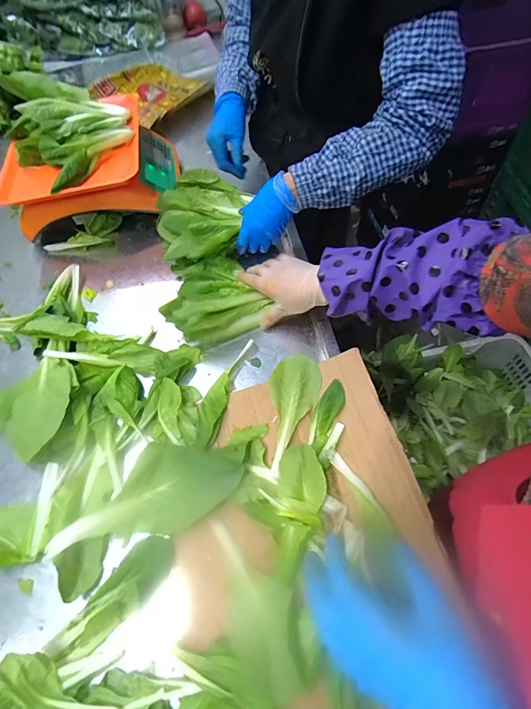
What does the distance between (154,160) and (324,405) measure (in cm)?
56.0

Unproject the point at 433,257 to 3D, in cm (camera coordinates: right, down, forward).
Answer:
(17.8, -10.3, 37.5)

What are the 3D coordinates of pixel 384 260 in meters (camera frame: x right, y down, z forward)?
(0.132, -0.104, 0.393)

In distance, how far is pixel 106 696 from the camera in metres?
0.363

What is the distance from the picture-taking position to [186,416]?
18.94 inches

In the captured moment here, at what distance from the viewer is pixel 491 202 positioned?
1.067 metres

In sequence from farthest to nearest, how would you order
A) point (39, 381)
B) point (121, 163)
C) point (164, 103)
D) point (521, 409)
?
point (521, 409) > point (164, 103) > point (121, 163) > point (39, 381)

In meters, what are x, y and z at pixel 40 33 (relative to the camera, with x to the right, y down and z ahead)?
(-0.616, -0.883, 0.967)

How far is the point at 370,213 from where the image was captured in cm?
133.4

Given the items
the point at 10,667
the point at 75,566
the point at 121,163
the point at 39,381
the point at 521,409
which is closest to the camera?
the point at 10,667

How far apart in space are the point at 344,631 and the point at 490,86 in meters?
1.165

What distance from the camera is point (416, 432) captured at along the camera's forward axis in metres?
0.930

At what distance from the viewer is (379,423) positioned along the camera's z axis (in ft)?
1.455

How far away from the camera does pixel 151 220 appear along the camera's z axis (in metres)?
0.695

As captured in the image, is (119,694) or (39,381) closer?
(119,694)

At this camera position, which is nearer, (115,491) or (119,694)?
(119,694)

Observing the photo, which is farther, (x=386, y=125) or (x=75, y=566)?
(x=386, y=125)

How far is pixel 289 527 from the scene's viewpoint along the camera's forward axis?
1.325 feet

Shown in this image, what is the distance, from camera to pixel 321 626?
1.010ft

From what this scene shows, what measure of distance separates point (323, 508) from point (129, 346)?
33.8cm

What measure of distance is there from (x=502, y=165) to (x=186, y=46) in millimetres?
1006

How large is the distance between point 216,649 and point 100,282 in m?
0.538

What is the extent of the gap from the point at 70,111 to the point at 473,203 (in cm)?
112.6
